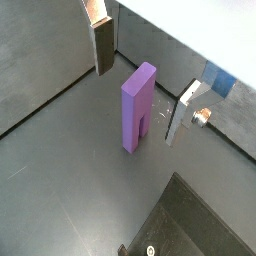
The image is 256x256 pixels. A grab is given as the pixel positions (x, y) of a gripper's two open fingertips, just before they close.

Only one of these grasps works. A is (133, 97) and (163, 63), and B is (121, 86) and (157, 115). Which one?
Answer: B

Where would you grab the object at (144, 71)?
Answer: [[119, 122], [156, 82]]

